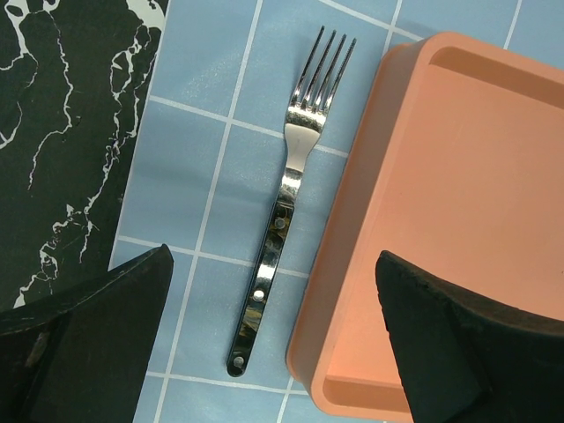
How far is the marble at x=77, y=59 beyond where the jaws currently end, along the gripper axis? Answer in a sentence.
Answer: The along-axis distance from the fingertips to the marble at x=77, y=59 works out to 98 millimetres.
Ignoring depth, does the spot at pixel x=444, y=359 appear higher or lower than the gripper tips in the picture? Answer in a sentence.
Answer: The spot at pixel x=444, y=359 is lower in the picture.
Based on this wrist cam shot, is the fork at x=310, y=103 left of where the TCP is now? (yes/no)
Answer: no
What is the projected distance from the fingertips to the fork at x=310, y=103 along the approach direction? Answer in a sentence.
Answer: Projected onto the approach axis, the distance from the fingertips to the fork at x=310, y=103 comes to 100 millimetres.
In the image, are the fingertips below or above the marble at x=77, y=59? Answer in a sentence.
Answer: In the image, the fingertips are below the marble at x=77, y=59.
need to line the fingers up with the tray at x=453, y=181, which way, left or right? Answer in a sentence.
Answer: From the hand's current position, the tray at x=453, y=181 is to the right.
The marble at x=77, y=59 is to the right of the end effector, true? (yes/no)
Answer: no
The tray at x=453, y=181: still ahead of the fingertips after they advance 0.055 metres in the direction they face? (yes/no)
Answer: yes
